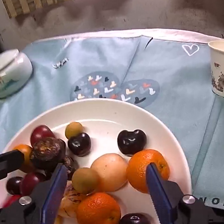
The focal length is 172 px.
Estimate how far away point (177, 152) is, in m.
0.17
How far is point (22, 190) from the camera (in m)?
0.17
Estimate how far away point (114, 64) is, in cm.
35.6
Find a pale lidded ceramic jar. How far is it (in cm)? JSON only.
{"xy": [8, 73], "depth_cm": 34.3}
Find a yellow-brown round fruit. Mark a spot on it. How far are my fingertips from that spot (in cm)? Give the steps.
Where the fingertips would meet: at (108, 170), depth ≈ 12.9 cm
Yellow-brown round fruit: at (85, 180), depth ≈ 16.4 cm
Forward = object depth - fingertip depth = 16.4 - 12.9 = 3.5 cm
Right of the fingertips ≈ -2.3 cm
Down from the fingertips ≈ 2.1 cm
Total distance = √(forward² + right² + down²) = √(3.5² + (-2.3)² + 2.1²) = 4.7 cm
